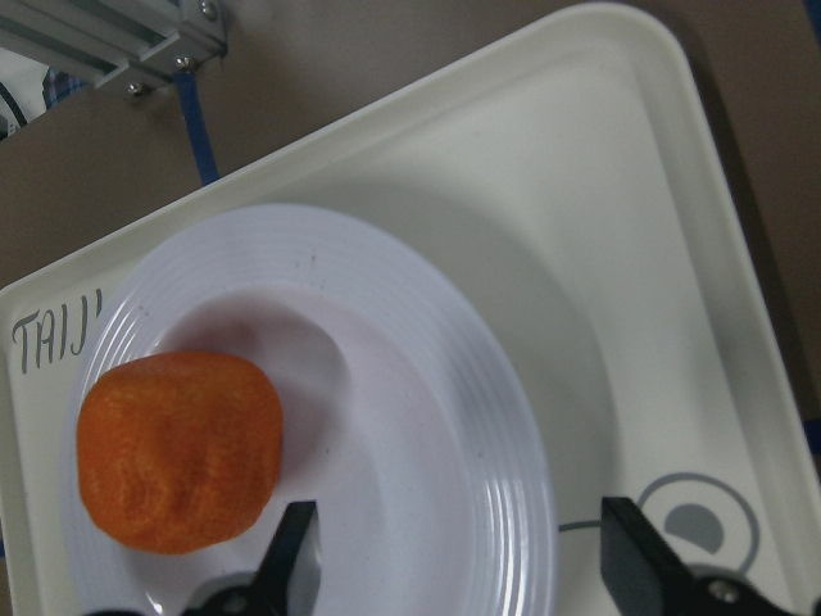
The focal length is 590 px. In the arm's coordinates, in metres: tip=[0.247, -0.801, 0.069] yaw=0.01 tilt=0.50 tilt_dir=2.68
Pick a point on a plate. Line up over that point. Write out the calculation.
Plate: pixel (412, 439)
Spot straight below the gripper: (512, 493)
Offset right in the picture ≈ -0.040 m
Offset up in the picture ≈ 0.016 m
Picture right, in the arm's axes = (cos(yaw), sin(yaw)) = (cos(0.01), sin(0.01)) = (1.000, 0.010)
Picture up, in the arm's axes = (-sin(yaw), cos(yaw)) = (-0.010, 1.000)
Move = offset right × picture right + offset up × picture up = -0.040 × (1.000, 0.010) + 0.016 × (-0.010, 1.000) = (-0.040, 0.016) m
Target = tip + move = (0.247, -0.801) + (-0.040, 0.016) = (0.207, -0.785) m
Distance to move = √((-0.040)² + 0.016²) = 0.043 m
Lined up to begin with (within 0.02 m)? 0.043 ≥ 0.02, so no
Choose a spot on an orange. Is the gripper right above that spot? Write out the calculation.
Orange: pixel (181, 426)
Spot straight below the gripper: (512, 493)
Offset right in the picture ≈ -0.103 m
Offset up in the picture ≈ 0.025 m
Picture right, in the arm's axes = (cos(yaw), sin(yaw)) = (cos(0.01), sin(0.01)) = (1.000, 0.010)
Picture up, in the arm's axes = (-sin(yaw), cos(yaw)) = (-0.010, 1.000)
Move = offset right × picture right + offset up × picture up = -0.103 × (1.000, 0.010) + 0.025 × (-0.010, 1.000) = (-0.103, 0.024) m
Target = tip + move = (0.247, -0.801) + (-0.103, 0.024) = (0.144, -0.777) m
Distance to move = √((-0.103)² + 0.024²) = 0.106 m
Lined up (within 0.02 m)? 0.106 ≥ 0.02, so no
